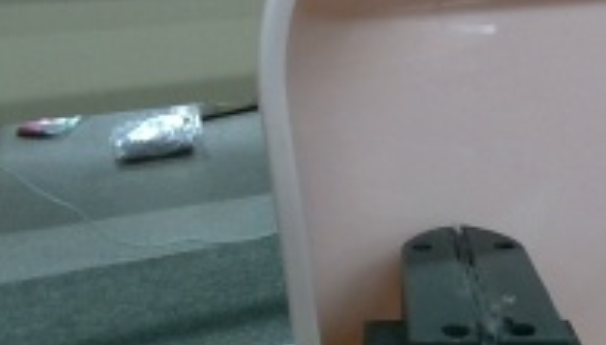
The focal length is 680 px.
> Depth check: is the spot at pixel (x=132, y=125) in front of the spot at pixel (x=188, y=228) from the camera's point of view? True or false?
false
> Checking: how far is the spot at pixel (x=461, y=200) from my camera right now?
about 0.4 ft
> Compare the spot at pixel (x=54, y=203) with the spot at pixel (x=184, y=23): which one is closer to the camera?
the spot at pixel (x=184, y=23)
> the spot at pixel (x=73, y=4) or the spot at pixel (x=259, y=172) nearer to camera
the spot at pixel (x=73, y=4)
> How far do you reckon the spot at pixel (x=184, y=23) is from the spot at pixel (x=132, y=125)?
about 2.4 ft
